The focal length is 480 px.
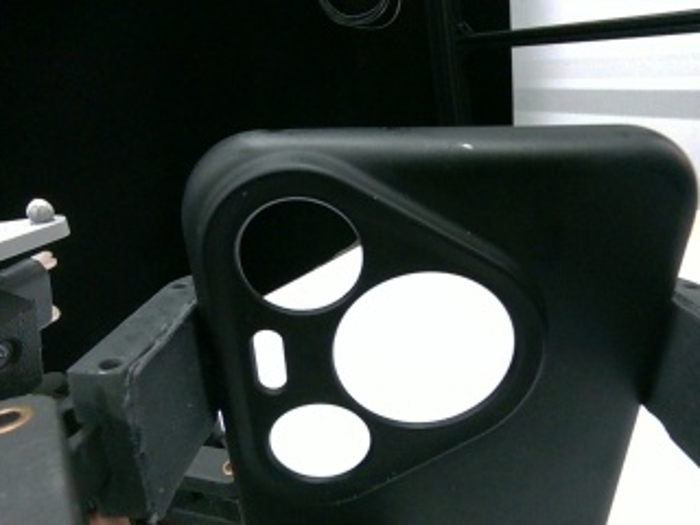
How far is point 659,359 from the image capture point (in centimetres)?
7.6

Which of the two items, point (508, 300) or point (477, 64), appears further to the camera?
point (477, 64)

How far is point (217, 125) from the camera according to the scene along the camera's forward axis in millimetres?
1146

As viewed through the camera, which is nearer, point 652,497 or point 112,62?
point 652,497

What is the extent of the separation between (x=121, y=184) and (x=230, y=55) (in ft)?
1.268

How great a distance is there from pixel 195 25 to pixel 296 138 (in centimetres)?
116.4

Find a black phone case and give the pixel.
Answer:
(436, 329)

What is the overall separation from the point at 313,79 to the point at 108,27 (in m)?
0.486

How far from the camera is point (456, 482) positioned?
84 millimetres

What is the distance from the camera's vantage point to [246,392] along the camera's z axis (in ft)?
0.259

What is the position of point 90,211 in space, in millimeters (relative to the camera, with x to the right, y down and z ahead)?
(-542, -108, 1035)

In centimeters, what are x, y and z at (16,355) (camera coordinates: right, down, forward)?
(-8.7, 2.4, 13.0)

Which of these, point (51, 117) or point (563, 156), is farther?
point (51, 117)

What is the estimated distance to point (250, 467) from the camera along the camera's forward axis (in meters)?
0.091

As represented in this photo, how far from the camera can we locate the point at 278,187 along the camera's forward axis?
68mm

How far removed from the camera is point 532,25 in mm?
1427

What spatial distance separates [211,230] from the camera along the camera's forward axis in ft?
0.231

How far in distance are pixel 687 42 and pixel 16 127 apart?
5.017 feet
